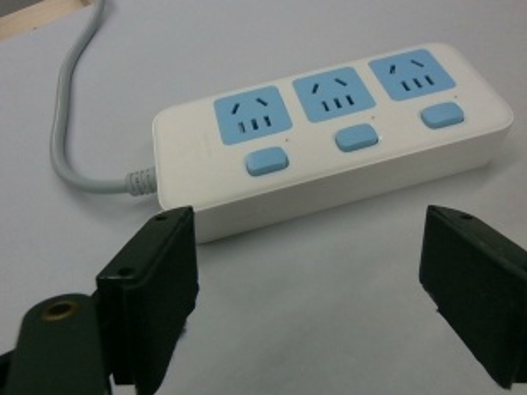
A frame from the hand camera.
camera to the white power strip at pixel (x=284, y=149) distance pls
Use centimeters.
16.9
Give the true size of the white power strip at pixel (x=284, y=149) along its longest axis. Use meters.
0.164
